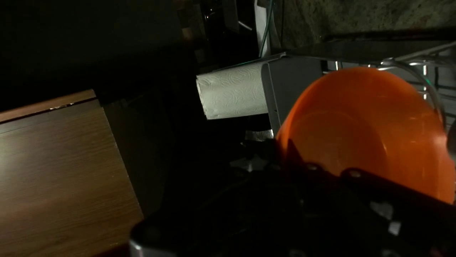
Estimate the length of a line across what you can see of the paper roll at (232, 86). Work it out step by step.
Physical size ≈ 12.9 cm
Endpoints: (230, 68), (236, 116)
Size in the image = √((236 − 230)² + (116 − 68)²) = 48 px
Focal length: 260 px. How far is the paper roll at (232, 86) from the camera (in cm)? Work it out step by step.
Distance = focal length × physical size / size in the image = 260 × 12.9 / 48 = 69.9 cm
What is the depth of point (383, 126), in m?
0.186
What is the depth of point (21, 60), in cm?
153.8
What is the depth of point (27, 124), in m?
0.552
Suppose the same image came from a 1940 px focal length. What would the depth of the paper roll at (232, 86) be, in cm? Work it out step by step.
Distance = focal length × physical size / size in the image = 1940 × 12.9 / 48 = 521.4 cm
